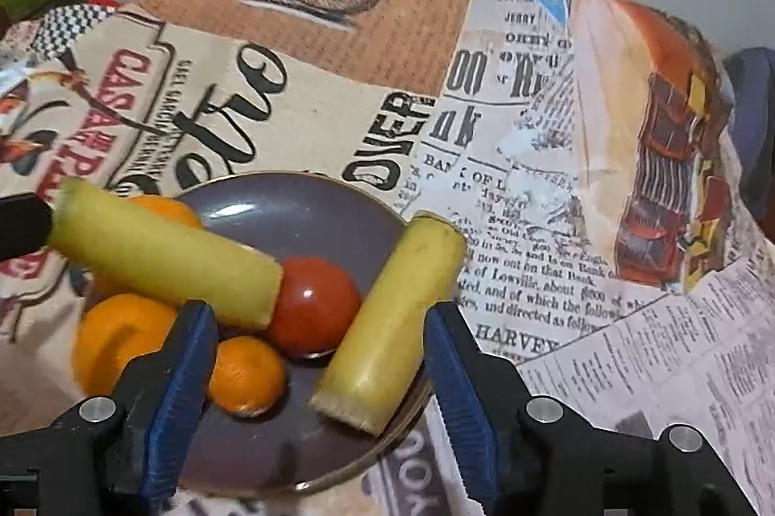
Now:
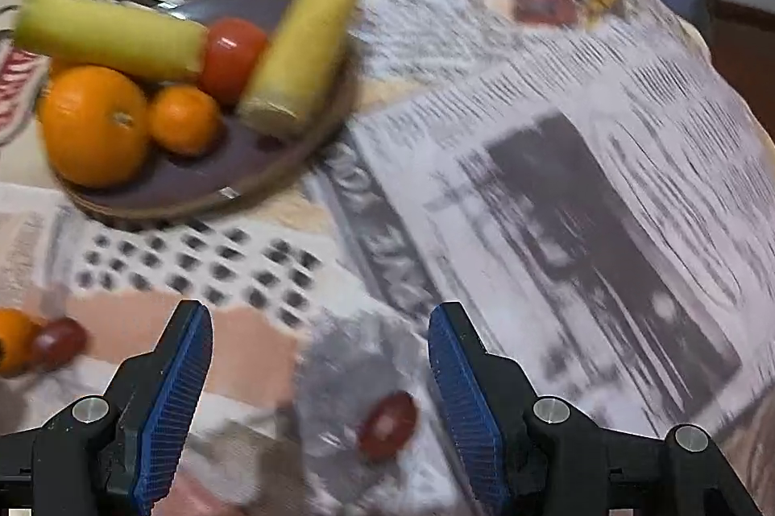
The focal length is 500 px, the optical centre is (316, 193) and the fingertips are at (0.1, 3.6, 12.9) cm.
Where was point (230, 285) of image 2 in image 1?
out of view
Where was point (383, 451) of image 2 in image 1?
out of view
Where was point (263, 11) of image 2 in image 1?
[345, 228]
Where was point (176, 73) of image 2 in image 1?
[239, 323]
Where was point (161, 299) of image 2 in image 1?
out of view
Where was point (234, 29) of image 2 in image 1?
[313, 274]
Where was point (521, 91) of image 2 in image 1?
[609, 379]
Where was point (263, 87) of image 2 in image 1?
[341, 385]
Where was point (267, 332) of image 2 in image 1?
out of view
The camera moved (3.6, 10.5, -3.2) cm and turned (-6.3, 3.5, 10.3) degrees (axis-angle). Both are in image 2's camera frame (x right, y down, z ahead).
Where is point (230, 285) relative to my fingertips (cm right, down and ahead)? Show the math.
Same point in image 1: out of view, so can't triangulate
Depth by eye ≈ 21.3 cm
Right of the camera = (x - centre x) × depth / focal length = (230 - 316) × 21.3 / 500 = -3.7 cm
Down from the camera = (y - centre y) × depth / focal length = (285 - 193) × 21.3 / 500 = 3.9 cm
From the fingertips = (right, down, depth) - fingertips = (-3.7, 3.9, 21.3) - (0.1, 3.6, 12.9) = (-3.8, 0.3, 8.4) cm
Between the fingers? no
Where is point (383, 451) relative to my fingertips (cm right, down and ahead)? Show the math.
Same point in image 1: out of view, so can't triangulate
Depth by eye ≈ 16.2 cm
Right of the camera ≈ 2.4 cm
Down from the camera ≈ 9.3 cm
From the fingertips = (right, down, depth) - fingertips = (2.4, 9.3, 16.2) - (0.1, 3.6, 12.9) = (2.3, 5.7, 3.3) cm
Between the fingers? no
